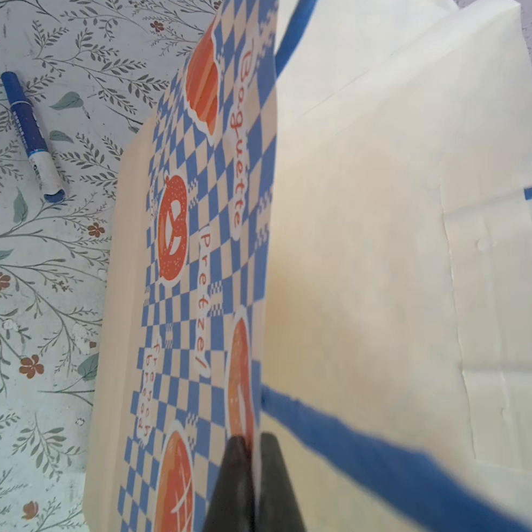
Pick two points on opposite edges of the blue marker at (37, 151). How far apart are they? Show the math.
Real size: about 13.4 cm
Endpoints: (5, 72), (58, 202)
Size in the image = sqrt((58 - 5)^2 + (202 - 72)^2) = 140 px
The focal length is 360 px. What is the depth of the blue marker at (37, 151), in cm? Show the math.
Distance from the camera = focal length * real size / size in the image = 360 * 13.4 / 140 = 34.5 cm
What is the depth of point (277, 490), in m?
0.071
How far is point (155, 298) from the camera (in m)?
0.182
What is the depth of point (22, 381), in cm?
31.0
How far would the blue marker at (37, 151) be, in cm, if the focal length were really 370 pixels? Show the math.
Distance from the camera = focal length * real size / size in the image = 370 * 13.4 / 140 = 35.4 cm
